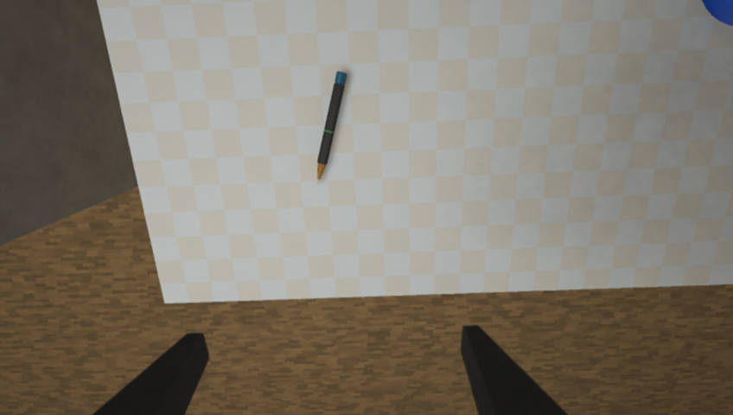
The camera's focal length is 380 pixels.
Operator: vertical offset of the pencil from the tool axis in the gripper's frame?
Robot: Looks like 1.4 cm up.
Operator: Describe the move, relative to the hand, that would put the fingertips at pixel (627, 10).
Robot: The move is 20.7 cm to the right, 9.3 cm up and 23.8 cm forward.
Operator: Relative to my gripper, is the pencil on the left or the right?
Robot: Left, no doubt.
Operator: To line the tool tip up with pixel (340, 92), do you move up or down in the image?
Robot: That's a move up.
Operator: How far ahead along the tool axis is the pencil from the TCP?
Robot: 22.0 cm.
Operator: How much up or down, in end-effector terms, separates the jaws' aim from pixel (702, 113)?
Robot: Moving 1.9 cm up aligns it.
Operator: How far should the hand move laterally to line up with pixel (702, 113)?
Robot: 28.3 cm to the right, roughly.
